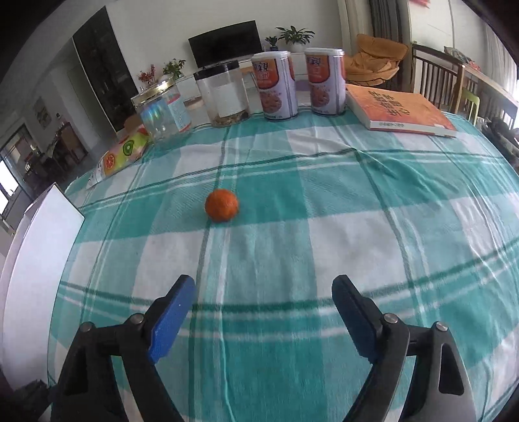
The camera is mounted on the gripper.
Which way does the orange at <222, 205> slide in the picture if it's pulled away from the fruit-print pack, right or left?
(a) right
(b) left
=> (a) right
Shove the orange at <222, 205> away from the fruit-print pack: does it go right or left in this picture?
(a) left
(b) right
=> (b) right
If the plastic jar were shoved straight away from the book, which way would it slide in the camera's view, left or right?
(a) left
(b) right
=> (a) left
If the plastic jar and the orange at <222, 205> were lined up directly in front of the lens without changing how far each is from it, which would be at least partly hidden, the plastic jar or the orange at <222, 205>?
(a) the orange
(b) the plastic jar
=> (b) the plastic jar
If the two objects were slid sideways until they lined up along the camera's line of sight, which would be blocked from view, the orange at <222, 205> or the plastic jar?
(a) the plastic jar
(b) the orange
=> (a) the plastic jar
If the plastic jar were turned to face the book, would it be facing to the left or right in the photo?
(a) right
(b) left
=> (a) right
